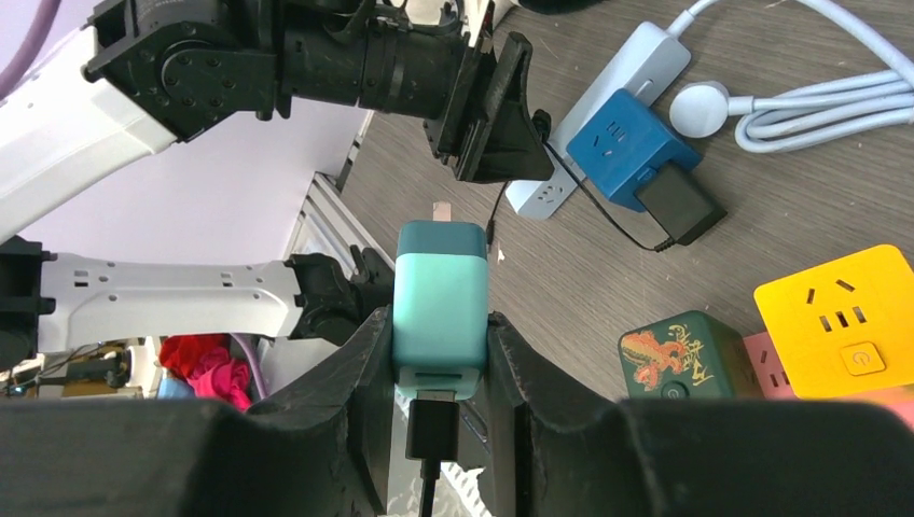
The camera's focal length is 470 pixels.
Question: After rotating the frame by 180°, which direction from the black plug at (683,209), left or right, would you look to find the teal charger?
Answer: right

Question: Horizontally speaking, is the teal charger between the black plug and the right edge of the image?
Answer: no

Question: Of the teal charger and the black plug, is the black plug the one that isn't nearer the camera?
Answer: yes

